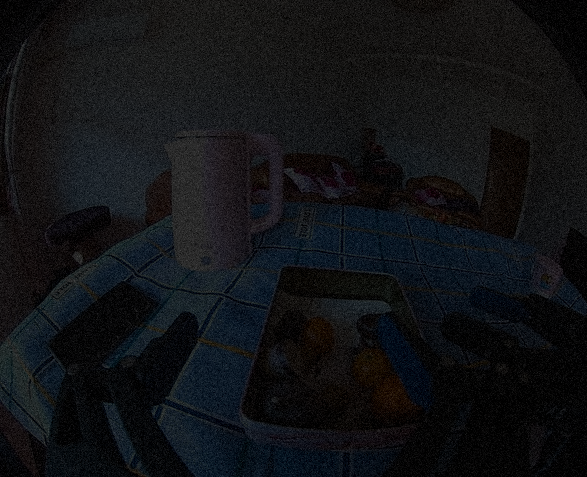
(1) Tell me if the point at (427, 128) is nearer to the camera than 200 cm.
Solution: no
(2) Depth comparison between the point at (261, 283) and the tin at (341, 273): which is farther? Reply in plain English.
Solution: The point at (261, 283) is deeper.
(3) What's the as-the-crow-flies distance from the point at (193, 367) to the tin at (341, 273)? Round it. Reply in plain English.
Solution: It comes to 20 cm.
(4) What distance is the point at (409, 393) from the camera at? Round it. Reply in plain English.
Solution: I'd estimate 7 cm.
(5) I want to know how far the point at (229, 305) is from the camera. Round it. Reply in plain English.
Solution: Close to 26 cm.
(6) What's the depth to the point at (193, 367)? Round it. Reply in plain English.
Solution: Estimated at 18 cm.
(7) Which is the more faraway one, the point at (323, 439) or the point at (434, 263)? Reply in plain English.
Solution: It would be the point at (434, 263).
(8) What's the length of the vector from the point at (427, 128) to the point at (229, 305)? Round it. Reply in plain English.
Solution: The distance is about 464 cm.
